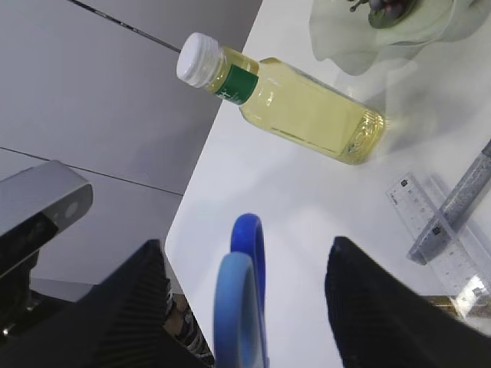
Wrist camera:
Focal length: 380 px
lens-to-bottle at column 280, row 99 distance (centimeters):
32.8
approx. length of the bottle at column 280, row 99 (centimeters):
20.9
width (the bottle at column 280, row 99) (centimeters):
6.0
